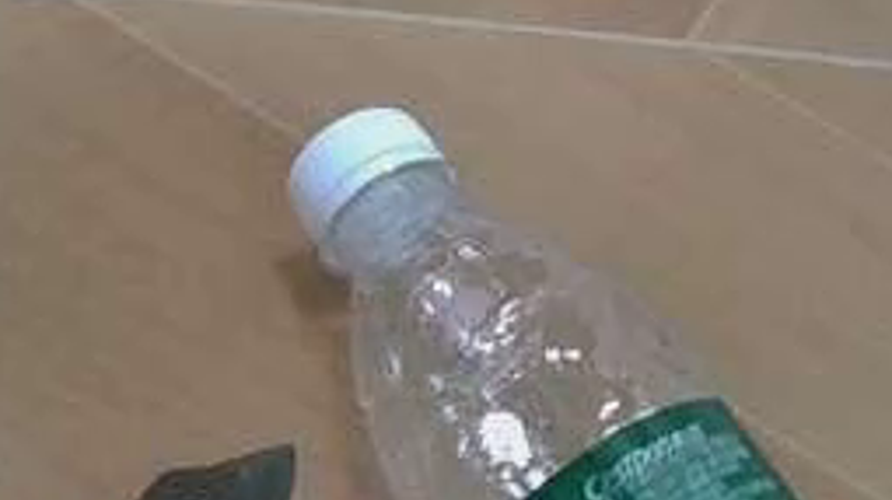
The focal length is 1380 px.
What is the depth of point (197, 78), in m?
0.340
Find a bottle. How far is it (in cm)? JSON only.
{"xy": [557, 449], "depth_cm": 22.6}
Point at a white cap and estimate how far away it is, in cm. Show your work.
Location: (365, 148)
Opposite edges: (295, 203), (414, 122)
Size in the image = √((414 − 295)² + (203 − 122)²) = 144 px
True size ≈ 2.9 cm
Depth = focal length × true size ÷ size in the image = 1380 × 2.9 ÷ 144 = 27.8 cm
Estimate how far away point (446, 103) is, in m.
0.371
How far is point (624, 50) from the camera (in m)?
0.425
